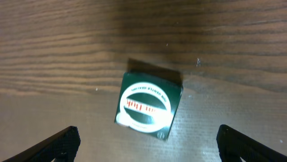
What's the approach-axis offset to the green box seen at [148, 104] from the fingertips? approximately 5.8 centimeters
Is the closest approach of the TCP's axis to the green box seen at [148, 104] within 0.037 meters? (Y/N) Y
